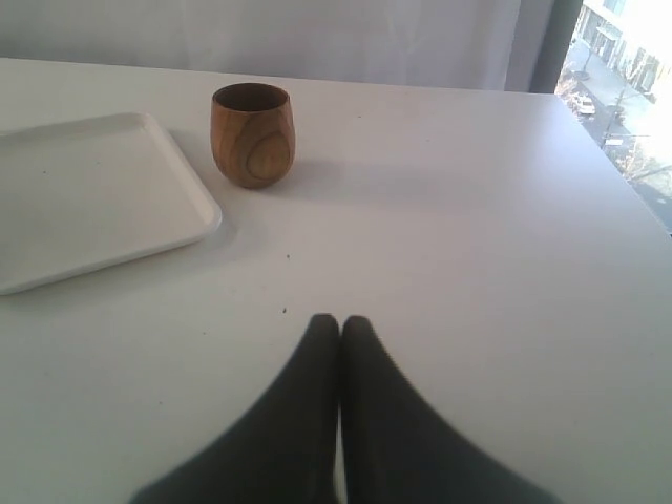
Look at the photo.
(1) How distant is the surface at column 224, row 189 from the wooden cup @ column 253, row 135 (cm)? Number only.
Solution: 6
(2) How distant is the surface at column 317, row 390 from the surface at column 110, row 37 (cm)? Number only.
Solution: 83
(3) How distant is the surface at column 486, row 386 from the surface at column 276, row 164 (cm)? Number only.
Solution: 27
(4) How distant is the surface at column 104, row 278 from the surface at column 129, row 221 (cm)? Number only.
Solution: 7
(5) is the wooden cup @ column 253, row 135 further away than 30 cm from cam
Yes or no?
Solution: Yes.
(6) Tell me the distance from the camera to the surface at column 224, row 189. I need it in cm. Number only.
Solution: 49
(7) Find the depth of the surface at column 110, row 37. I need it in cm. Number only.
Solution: 78
